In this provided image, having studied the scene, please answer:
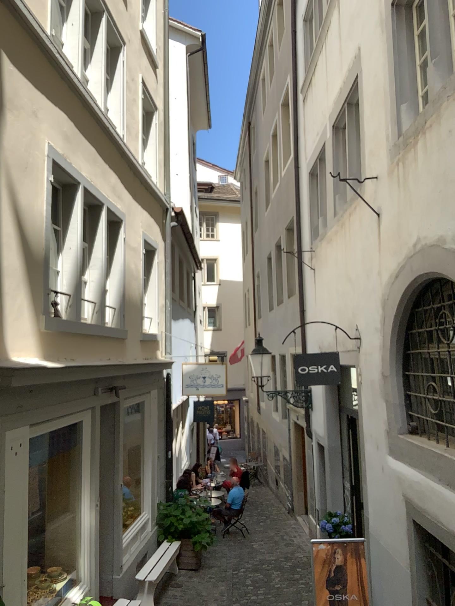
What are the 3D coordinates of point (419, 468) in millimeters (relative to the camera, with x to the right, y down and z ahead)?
(1697, 1490, 4527)

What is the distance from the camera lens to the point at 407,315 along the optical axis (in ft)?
15.7

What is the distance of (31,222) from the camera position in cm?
443

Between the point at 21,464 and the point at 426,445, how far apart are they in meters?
3.40

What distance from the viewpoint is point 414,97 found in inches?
172

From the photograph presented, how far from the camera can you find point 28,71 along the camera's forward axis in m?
4.82

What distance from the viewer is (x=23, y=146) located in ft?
14.4

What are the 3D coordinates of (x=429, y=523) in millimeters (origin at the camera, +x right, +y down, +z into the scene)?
(1765, 1955, 4484)

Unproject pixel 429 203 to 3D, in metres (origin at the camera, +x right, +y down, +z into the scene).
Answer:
(1.62, -0.79, 4.11)

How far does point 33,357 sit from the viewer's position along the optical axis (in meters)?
4.38

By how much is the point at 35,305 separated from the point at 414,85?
381cm

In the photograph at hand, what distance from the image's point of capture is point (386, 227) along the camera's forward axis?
4.95 m

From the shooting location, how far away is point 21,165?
433 cm

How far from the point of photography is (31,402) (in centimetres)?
434
